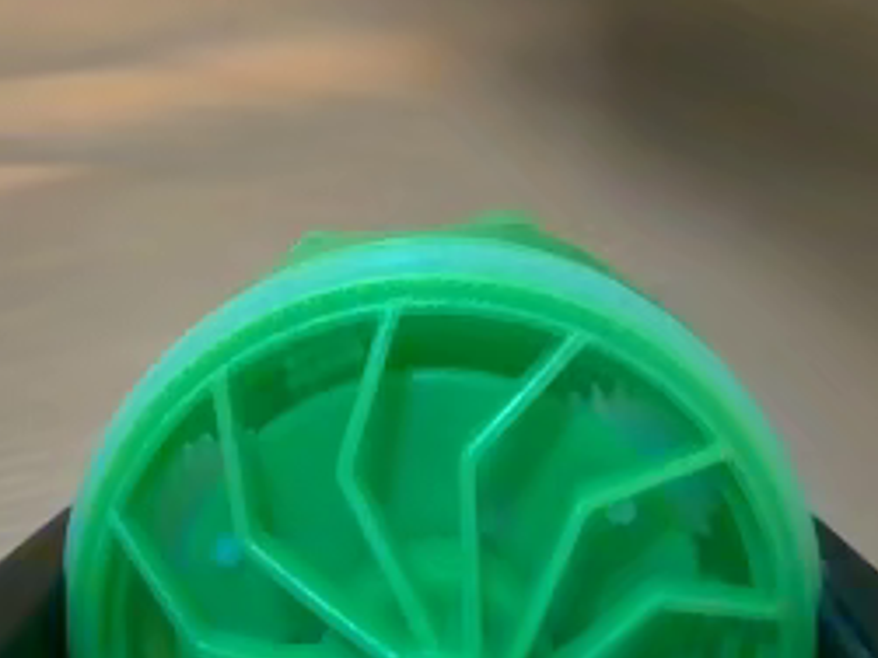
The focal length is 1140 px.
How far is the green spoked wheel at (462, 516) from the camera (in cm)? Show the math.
Physical span ≈ 4.6 cm
Edges: (78, 516), (802, 516)
Apparent span = 802 − 78 = 724 px
Depth = focal length × physical span ÷ apparent span = 1140 × 4.6 ÷ 724 = 7.2 cm
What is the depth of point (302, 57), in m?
0.25
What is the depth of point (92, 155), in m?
0.25
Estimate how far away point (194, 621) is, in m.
0.07
